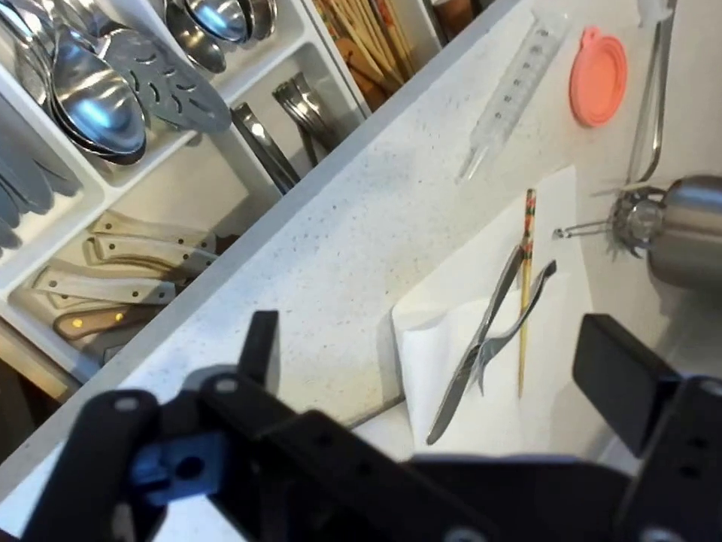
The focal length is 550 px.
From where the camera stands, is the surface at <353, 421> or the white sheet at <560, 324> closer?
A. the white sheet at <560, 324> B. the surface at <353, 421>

B

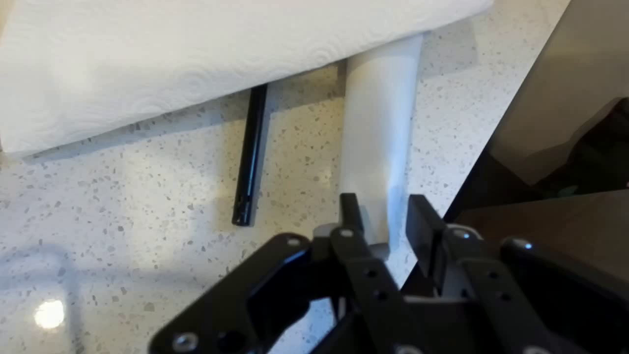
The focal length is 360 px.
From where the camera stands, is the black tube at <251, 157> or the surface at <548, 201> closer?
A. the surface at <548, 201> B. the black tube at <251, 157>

B

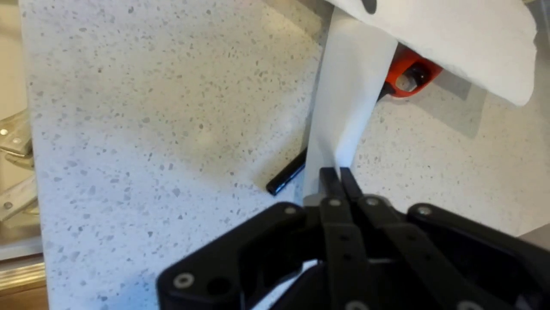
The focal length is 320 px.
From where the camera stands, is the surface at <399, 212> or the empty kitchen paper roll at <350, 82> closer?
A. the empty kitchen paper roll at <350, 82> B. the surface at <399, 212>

B

